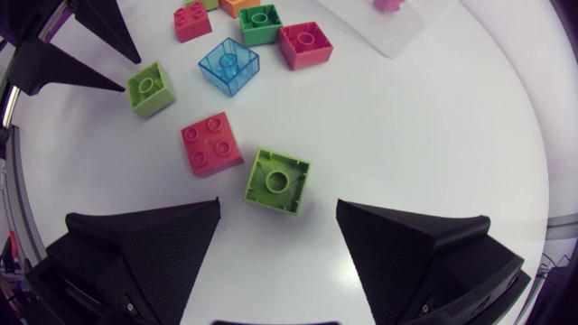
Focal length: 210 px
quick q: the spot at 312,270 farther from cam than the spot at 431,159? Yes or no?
No.
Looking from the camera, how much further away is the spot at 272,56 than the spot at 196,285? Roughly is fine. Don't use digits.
Four centimetres.
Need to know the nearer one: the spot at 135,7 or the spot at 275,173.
The spot at 275,173.
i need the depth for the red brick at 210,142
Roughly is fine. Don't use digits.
Twelve centimetres.
